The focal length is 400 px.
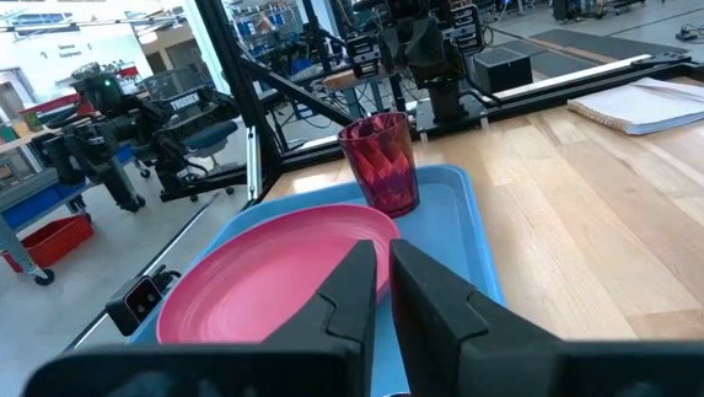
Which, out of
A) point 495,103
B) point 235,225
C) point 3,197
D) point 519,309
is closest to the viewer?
point 519,309

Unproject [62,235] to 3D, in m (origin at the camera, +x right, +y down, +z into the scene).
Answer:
(-2.432, 0.309, 3.298)

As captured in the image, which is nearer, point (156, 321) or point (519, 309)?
point (519, 309)

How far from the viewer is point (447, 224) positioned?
1.500 ft

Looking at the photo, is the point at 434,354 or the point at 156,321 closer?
the point at 434,354

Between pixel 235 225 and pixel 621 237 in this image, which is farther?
pixel 235 225

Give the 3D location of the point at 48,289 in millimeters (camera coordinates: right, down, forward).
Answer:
(-2163, 648, 2806)

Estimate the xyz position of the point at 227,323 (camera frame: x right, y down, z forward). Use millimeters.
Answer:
(-124, 125, 398)

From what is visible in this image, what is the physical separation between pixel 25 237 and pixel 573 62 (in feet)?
15.903

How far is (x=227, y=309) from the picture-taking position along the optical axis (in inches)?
16.63

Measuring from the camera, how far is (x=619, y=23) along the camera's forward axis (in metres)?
4.164

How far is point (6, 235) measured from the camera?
2.814m

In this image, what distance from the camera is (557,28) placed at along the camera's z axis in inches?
186.15

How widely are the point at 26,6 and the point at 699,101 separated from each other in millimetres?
6181

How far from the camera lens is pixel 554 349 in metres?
0.040

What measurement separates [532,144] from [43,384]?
63.3 cm

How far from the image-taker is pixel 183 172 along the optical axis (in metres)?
1.006

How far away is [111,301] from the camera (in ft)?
1.387

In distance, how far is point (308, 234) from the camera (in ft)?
1.650

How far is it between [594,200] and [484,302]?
16.29 inches

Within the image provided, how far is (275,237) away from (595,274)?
349 mm

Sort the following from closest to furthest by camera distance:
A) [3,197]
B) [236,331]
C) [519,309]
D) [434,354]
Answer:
[434,354] < [519,309] < [236,331] < [3,197]

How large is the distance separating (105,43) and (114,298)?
18.907ft
